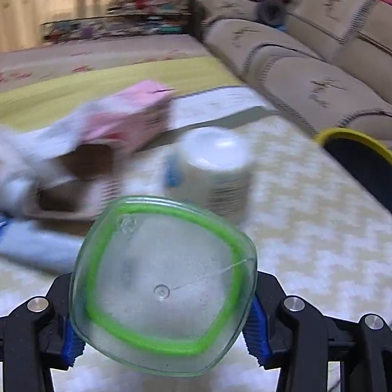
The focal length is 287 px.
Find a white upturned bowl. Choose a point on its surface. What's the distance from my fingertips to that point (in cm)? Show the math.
Where the fingertips would meet: at (161, 255), depth ≈ 13.1 cm
White upturned bowl: at (213, 172), depth ≈ 21.2 cm
Forward = object depth − fingertip depth = 21.2 − 13.1 = 8.1 cm
Right of the fingertips ≈ 3.9 cm
Down from the fingertips ≈ -4.1 cm
Total distance = √(forward² + right² + down²) = √(8.1² + 3.9² + (-4.1)²) = 9.9 cm
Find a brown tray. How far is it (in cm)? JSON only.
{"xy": [72, 195], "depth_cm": 21.7}
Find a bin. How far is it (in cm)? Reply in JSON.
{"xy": [349, 133], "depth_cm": 46.4}
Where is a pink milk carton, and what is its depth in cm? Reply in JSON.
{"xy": [136, 116], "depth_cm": 26.6}
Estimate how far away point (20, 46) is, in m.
2.36
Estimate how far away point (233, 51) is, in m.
1.68
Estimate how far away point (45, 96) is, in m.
0.34
